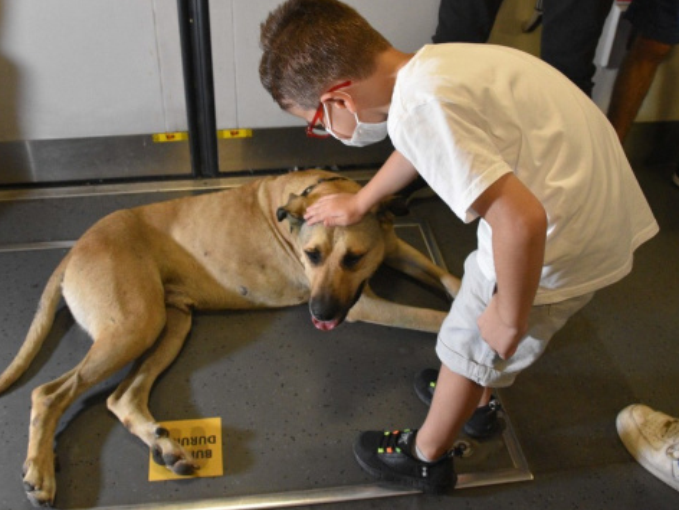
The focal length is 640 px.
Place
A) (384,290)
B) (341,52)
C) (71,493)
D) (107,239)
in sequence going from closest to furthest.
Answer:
(341,52), (71,493), (107,239), (384,290)

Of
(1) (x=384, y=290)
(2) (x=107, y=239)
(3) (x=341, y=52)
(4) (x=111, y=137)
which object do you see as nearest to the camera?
(3) (x=341, y=52)

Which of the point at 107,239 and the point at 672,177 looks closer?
the point at 107,239

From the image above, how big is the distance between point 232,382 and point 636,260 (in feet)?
6.79

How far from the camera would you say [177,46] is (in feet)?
10.5

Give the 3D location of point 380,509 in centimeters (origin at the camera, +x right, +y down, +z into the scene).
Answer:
(13, 83, 209)

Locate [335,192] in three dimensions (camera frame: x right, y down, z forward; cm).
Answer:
(-2, -24, 246)

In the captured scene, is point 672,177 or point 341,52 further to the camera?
point 672,177

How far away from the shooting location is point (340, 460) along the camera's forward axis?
2.22 metres

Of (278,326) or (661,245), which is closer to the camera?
(278,326)

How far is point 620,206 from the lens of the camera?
1.63 metres

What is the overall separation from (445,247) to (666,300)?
3.36 feet

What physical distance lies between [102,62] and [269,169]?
1.06 metres

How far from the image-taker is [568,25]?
9.55 ft

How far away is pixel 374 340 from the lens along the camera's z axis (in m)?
2.68

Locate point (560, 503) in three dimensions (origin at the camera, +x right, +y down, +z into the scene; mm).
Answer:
(730, 822, 2148)

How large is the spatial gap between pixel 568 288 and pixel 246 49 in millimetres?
2189

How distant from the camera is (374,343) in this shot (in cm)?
267

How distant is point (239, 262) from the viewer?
8.63ft

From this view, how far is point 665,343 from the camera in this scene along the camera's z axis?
9.08ft

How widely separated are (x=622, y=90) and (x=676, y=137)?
0.63 meters

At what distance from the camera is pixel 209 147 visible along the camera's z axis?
141 inches

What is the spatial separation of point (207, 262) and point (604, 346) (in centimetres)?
170
